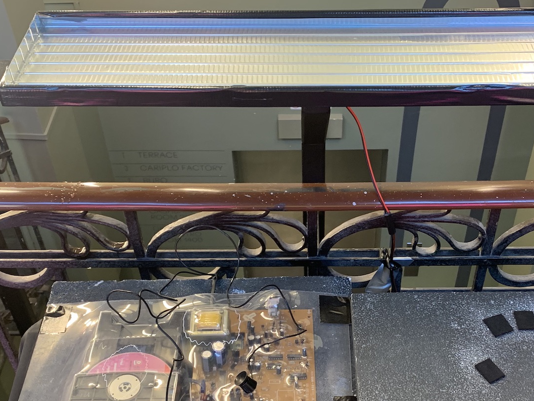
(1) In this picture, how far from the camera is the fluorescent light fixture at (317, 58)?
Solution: Roughly 36.1 in.
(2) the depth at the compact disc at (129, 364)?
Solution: 37.9 in, roughly.
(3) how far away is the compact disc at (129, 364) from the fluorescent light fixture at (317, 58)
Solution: It comes to 19.1 in.
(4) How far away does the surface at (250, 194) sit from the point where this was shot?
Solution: Estimated at 39.7 in.
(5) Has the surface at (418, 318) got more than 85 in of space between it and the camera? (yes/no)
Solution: no
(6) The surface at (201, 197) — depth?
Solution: It's roughly 39.5 in from the lens.
